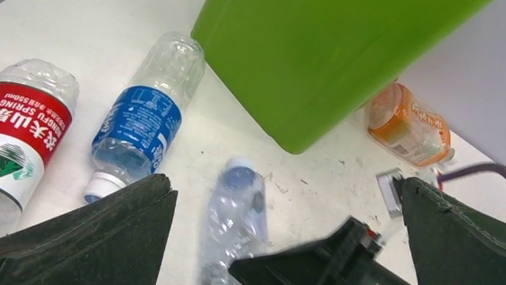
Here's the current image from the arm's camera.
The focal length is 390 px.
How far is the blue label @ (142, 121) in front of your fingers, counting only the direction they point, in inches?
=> 6.0 in
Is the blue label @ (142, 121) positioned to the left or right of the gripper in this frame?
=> left
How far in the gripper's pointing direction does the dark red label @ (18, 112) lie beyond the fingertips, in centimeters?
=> 11.6 cm
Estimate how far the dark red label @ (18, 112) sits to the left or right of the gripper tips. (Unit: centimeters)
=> left 20.8 cm
